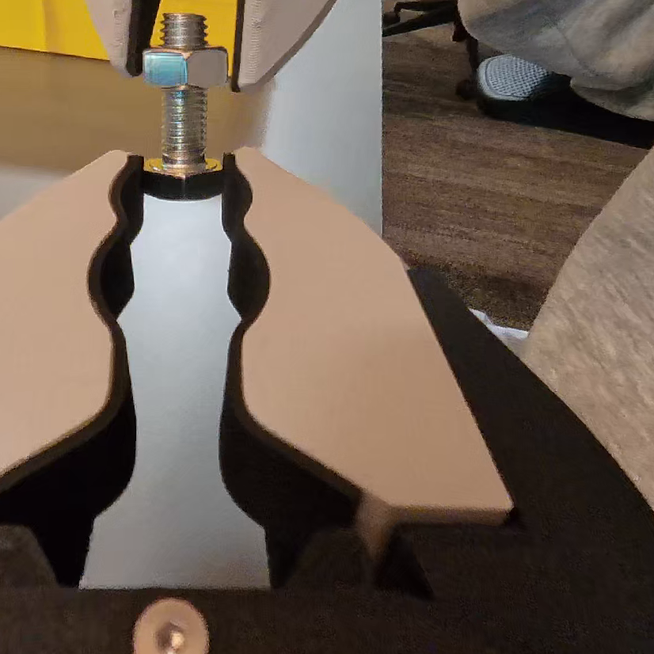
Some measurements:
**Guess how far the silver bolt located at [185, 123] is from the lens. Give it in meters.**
0.118 m

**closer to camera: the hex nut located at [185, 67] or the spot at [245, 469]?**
The spot at [245, 469]

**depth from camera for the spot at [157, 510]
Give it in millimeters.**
198 mm

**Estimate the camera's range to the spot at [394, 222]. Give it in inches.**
63.4 in

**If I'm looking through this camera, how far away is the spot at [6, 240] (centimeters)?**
9.1 cm

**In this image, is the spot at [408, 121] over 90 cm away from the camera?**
Yes

